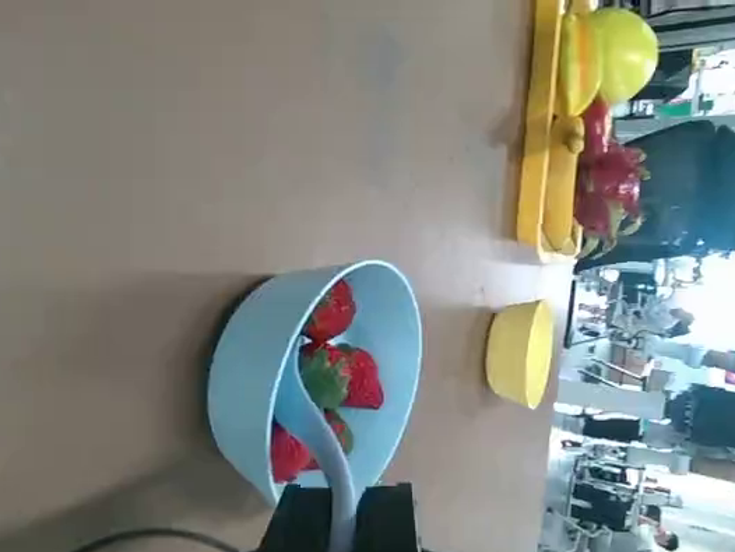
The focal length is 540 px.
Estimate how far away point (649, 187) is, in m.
1.50
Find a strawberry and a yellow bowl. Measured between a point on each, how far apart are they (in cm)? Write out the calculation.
Strawberry: pixel (333, 313), depth ≈ 24.7 cm
Yellow bowl: pixel (520, 338), depth ≈ 53.2 cm
Difference across the image ≈ 15.8 cm
Depth difference = 53.2 - 24.7 = 28.5 cm
Distance = √(difference across the image² + depth difference²) = √(15.8² + 28.5²) = 32.6 cm
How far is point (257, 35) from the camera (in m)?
0.23
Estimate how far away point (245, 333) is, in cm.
20.7
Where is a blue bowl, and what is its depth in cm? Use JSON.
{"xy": [253, 378], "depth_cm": 19.6}
